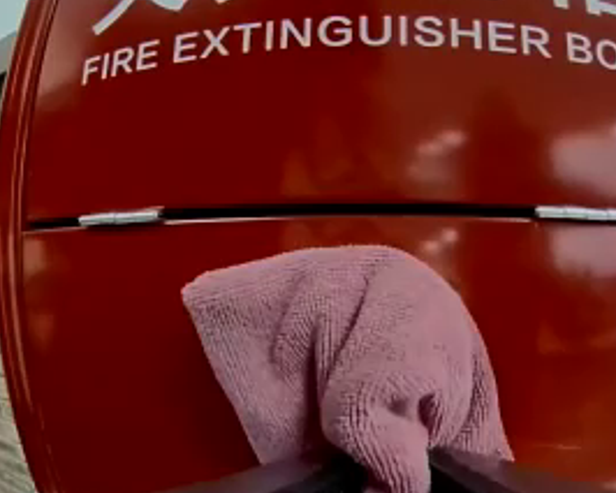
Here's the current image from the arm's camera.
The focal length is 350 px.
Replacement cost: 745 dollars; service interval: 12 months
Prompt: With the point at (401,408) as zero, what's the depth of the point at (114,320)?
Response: The depth gap between the point at (401,408) and the farther point at (114,320) is 1.6 inches.

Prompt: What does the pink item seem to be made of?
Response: It seems to be made of a soft, ribbed fabric, like microfiber.

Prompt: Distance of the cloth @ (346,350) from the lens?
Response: The distance from the camera to the cloth @ (346,350) is 3.9 inches.

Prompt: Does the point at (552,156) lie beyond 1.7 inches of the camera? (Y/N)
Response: Y

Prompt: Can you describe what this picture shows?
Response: A dark gripper holds a crumpled pink cloth in front of a glossy red fire extinguisher box with white lettering and silver hinges.

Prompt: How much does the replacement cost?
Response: The replacement costs 745 dollars.

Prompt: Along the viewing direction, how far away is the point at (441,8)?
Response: Looking through the camera, the point at (441,8) is about 3.9 inches away.

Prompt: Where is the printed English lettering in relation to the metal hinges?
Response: The lettering is above the hinges.

